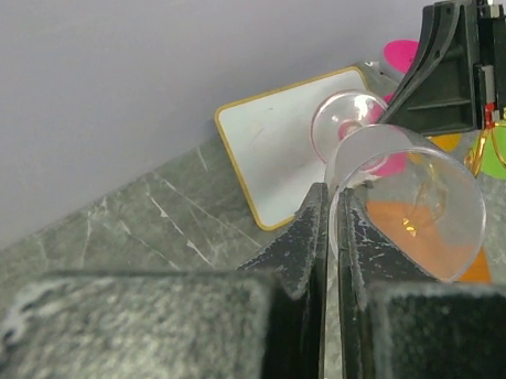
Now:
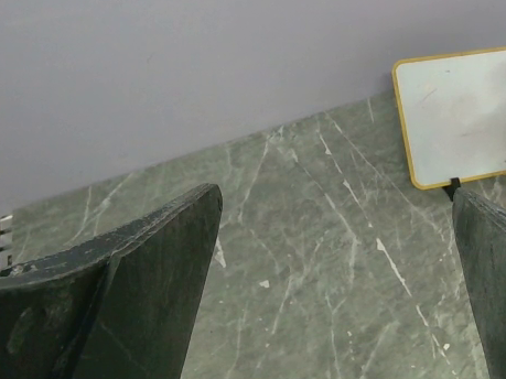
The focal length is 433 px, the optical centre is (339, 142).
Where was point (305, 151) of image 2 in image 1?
[138, 219]
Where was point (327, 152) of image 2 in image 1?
[163, 215]
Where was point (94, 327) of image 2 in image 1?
on the gripper
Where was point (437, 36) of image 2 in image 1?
[254, 74]
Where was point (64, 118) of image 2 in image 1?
out of view
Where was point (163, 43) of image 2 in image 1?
out of view
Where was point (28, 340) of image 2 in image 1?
on the gripper
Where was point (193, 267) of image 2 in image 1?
on the gripper
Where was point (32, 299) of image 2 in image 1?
on the gripper
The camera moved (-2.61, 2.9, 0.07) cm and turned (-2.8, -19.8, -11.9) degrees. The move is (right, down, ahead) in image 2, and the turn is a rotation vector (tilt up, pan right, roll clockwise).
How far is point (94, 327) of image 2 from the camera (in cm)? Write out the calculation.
In image 1: it moves with the camera, so can't triangulate
Estimated depth ≈ 7.6 cm
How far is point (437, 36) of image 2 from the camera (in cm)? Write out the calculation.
In image 1: (254, 74)
Lens distortion: small
Corrected for the turn = (254, 74) rotated by (2.8, 19.8, 11.9) degrees = (422, 52)
Shift in y = 52 - 36 = 16 px
Pixels from centre = 52 - 142 = -90 px
Depth = (focal length * move down - pixels from centre * move ahead) / shift = (433 * 2.9 - (-90) * 0.07) / 16 = (1255.7 - (-6.3)) / 16 = 1262 / 16 = 78.9 cm
